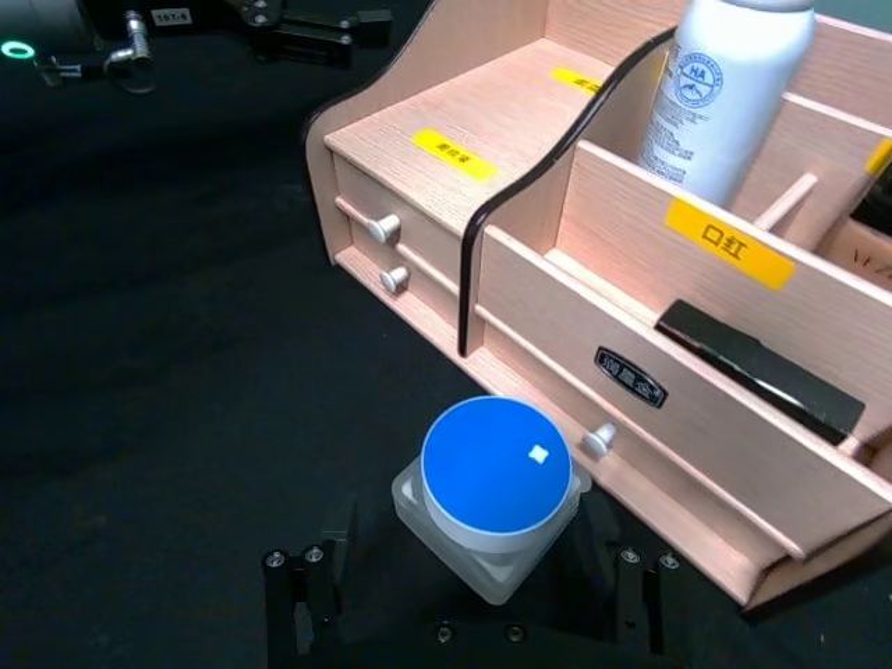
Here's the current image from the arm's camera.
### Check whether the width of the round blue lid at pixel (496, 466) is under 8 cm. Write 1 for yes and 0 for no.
1

